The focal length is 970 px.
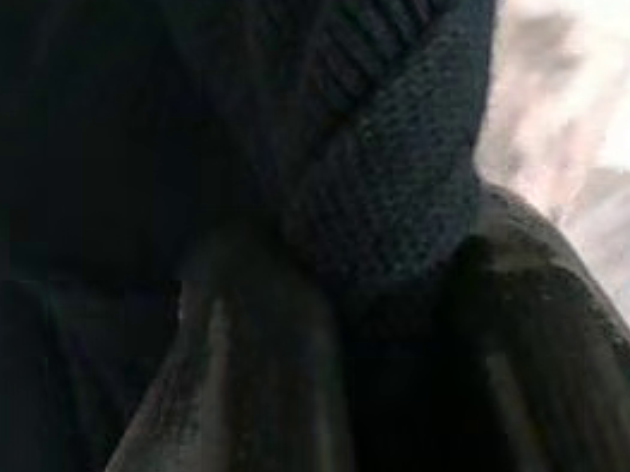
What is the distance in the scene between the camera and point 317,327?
6.5 centimetres

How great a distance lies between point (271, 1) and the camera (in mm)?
69

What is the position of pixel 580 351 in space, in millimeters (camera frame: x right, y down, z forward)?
(17, 8, 66)

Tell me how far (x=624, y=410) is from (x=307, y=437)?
0.020 m

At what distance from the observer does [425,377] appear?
70 millimetres

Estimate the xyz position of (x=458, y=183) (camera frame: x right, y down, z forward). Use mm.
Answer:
(10, -4, 71)

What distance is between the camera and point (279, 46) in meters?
0.070

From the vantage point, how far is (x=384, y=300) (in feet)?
0.232

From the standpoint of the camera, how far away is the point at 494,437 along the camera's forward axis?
0.064 meters

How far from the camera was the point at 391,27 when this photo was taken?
0.066 metres

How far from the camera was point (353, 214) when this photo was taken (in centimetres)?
6.9

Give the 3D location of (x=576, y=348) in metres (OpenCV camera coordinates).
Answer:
(0.017, 0.007, 0.066)

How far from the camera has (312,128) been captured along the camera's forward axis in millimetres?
69
